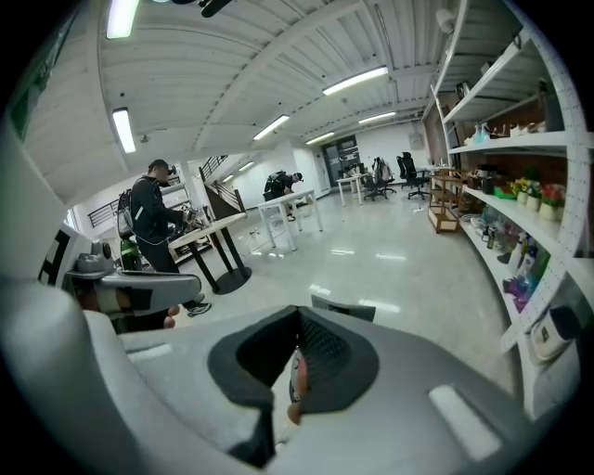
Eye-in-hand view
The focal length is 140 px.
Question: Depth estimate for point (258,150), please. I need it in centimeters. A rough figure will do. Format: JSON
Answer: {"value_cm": 458}

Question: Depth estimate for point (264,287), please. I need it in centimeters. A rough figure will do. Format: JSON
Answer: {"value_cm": 140}

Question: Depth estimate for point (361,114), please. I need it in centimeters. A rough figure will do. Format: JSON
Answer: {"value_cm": 347}

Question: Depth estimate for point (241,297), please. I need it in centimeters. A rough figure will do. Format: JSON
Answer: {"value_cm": 132}

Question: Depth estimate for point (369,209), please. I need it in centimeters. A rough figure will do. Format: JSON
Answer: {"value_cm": 297}

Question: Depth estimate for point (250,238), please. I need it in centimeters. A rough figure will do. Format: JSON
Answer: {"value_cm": 317}

